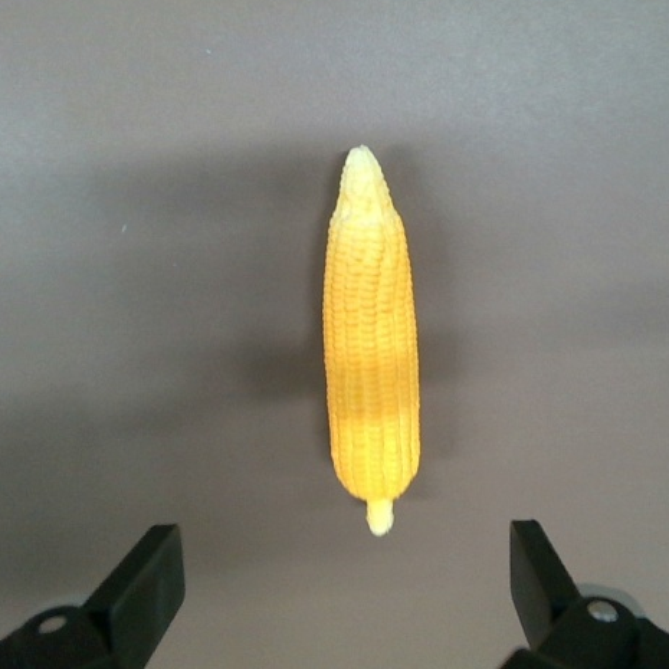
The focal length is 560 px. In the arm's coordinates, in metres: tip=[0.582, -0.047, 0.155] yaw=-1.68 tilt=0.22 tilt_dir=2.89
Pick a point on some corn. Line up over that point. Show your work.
Corn: pixel (373, 367)
Spot straight below the gripper: (367, 365)
Gap right in the image ≈ 0.003 m
Gap up in the image ≈ -0.002 m
Image right, in the arm's axes = (cos(yaw), sin(yaw)) = (cos(-1.68), sin(-1.68)) = (-0.109, -0.994)
Image up, in the arm's axes = (-sin(yaw), cos(yaw)) = (0.994, -0.109)
Move = gap right · image right + gap up · image up = 0.003 · (-0.109, -0.994) + (-0.002) · (0.994, -0.109) = (-0.002, -0.003) m
Target = tip + move = (0.582, -0.047) + (-0.002, -0.003) = (0.580, -0.050) m
Distance to move = √((-0.002)² + (-0.003)²) = 0.004 m
Already lined up (within 0.02 m)? 0.004 < 0.02, so yes
